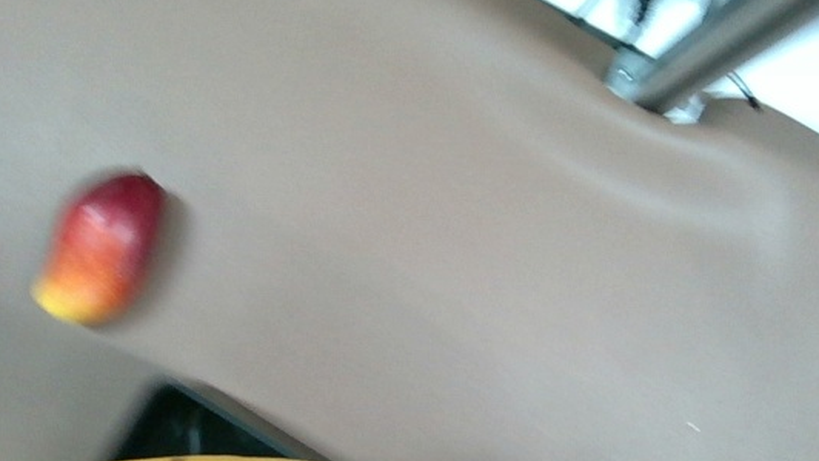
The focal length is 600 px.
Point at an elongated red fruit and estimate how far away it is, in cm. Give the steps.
Pixel: (91, 281)
Endpoints: (74, 320), (131, 174)
Apparent size = √((131 - 74)² + (320 - 174)²) = 157 px
Physical size ≈ 11.2 cm
Distance from the camera = focal length × physical size / apparent size = 600 × 11.2 / 157 = 42.8 cm
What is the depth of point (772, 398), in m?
0.51
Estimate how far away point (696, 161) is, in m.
0.51
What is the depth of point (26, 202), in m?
0.46
